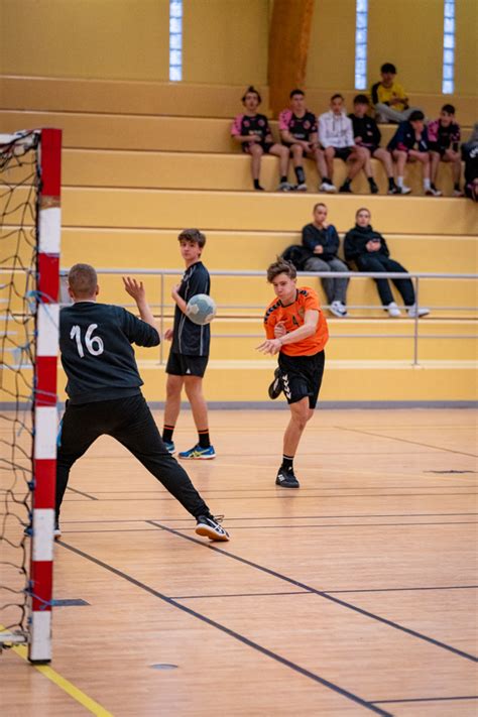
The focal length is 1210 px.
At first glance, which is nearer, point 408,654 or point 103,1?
point 408,654

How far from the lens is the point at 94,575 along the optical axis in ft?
18.7

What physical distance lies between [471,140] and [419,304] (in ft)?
9.22

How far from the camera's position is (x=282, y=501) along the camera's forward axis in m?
7.93

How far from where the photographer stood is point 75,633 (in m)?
4.68

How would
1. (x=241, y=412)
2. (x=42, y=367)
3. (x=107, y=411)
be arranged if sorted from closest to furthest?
1. (x=42, y=367)
2. (x=107, y=411)
3. (x=241, y=412)

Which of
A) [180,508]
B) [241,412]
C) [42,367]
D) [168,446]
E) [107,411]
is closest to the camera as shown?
[42,367]

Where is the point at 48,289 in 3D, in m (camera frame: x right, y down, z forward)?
(-0.67, -0.24, 4.29)

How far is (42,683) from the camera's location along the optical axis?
4062 millimetres

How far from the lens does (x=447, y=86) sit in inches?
782

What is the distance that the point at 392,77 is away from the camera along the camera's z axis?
60.5 feet

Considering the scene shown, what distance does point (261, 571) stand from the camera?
5.83m

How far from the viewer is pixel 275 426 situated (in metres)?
12.5

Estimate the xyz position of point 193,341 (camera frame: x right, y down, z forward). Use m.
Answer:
(-0.36, -0.13, 9.47)

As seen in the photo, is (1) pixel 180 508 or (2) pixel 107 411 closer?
(2) pixel 107 411

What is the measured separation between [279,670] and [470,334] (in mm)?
11776

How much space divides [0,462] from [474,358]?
7826 millimetres

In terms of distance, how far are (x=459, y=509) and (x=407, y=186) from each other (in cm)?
1078

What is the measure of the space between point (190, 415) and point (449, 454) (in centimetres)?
390

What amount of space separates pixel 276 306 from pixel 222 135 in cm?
989

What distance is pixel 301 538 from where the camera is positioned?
669 centimetres

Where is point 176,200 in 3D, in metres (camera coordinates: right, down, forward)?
(-0.82, -2.10, 16.12)

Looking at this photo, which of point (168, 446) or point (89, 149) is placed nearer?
point (168, 446)
